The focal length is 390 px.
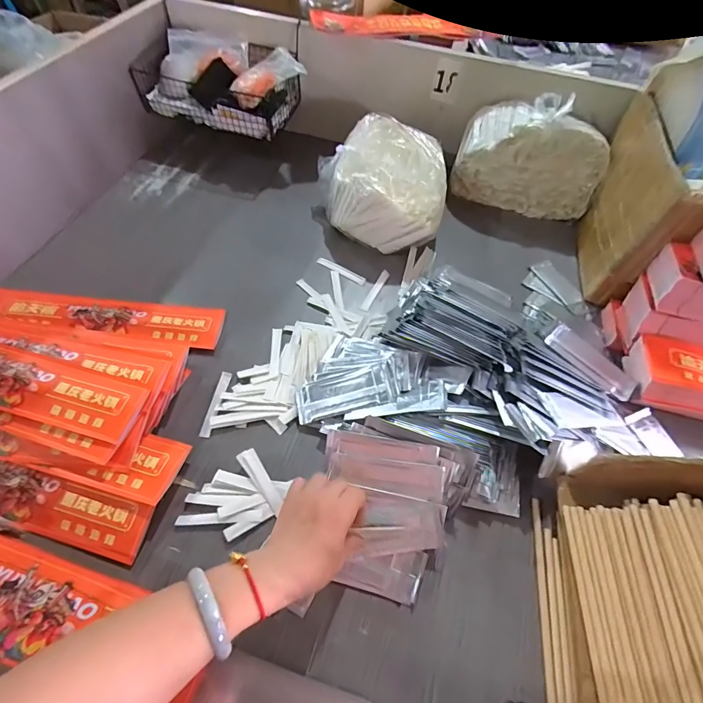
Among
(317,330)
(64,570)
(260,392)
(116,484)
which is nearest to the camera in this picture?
(64,570)

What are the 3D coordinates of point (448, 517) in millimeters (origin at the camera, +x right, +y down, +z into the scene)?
(110, 188, 448)

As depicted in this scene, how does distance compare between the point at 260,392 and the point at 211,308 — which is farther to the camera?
the point at 211,308

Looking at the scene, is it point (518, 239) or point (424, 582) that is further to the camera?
point (518, 239)

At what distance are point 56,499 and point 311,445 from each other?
0.280 meters

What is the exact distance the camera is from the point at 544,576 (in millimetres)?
429

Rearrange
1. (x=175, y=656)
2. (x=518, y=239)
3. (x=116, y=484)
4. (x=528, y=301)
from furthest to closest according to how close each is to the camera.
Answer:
1. (x=518, y=239)
2. (x=528, y=301)
3. (x=116, y=484)
4. (x=175, y=656)

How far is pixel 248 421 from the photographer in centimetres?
50.3

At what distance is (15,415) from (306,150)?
2.200 feet

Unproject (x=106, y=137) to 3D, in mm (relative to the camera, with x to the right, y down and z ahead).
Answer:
(-439, -384, 709)

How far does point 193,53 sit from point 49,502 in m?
0.780

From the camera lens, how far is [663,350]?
0.542m

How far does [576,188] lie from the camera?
0.712 metres

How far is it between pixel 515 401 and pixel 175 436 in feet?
1.347

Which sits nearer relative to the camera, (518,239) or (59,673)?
(59,673)

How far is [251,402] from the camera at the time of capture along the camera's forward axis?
0.512 metres

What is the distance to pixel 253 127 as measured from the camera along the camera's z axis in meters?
0.730

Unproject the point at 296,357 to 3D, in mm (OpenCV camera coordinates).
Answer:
(-75, 9, 545)

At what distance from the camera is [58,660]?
251mm

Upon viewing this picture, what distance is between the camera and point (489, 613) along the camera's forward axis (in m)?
0.410

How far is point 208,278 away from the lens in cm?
62.5

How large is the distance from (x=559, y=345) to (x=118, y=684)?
0.577m

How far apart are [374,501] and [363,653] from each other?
139 mm
